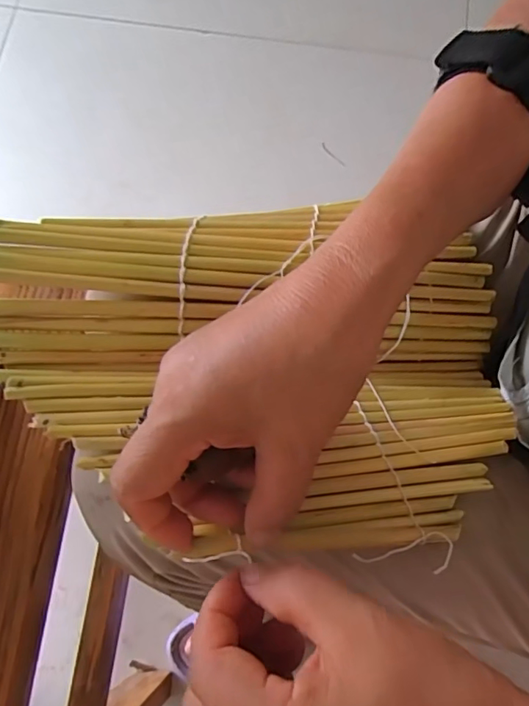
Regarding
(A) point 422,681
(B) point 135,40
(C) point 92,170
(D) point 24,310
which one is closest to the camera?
(A) point 422,681

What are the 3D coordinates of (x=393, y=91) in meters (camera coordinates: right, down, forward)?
(0.231, -0.458, 0.931)

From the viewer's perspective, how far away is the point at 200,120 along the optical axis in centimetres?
93.0

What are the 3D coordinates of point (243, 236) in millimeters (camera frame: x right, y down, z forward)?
(-11, -65, 302)

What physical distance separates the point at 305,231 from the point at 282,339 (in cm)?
14.1

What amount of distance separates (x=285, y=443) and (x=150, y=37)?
3.414ft

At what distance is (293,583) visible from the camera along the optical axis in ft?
0.63

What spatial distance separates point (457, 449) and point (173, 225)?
20.1cm

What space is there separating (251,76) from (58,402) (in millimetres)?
876

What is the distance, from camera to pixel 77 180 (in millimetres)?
915

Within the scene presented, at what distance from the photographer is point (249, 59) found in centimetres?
97.8

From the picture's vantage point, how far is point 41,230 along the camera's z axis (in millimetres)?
293

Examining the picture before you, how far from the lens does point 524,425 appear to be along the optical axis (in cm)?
29.5

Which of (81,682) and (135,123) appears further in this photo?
(135,123)

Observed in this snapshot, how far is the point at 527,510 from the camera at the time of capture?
260 millimetres

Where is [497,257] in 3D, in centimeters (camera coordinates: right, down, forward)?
(14.4, -5.8, 30.9)

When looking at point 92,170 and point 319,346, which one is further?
point 92,170

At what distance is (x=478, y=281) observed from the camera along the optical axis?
0.988 feet

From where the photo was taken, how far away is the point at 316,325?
0.18m

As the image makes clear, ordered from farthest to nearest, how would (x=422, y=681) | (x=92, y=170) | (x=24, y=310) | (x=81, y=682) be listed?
(x=92, y=170) > (x=81, y=682) > (x=24, y=310) > (x=422, y=681)

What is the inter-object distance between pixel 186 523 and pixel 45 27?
3.738ft

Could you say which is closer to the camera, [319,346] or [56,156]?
[319,346]

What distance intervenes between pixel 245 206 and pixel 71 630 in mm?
722
